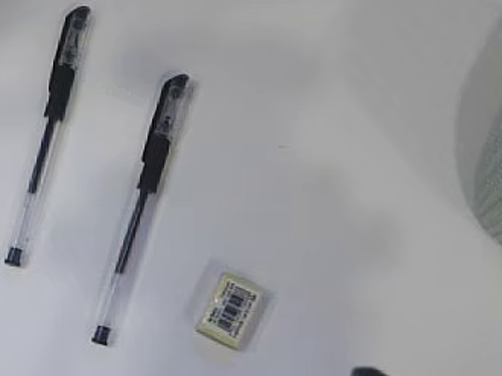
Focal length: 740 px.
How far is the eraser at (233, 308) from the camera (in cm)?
35.9
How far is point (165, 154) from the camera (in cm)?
39.0
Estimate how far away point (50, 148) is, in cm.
39.9
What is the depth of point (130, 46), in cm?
41.5
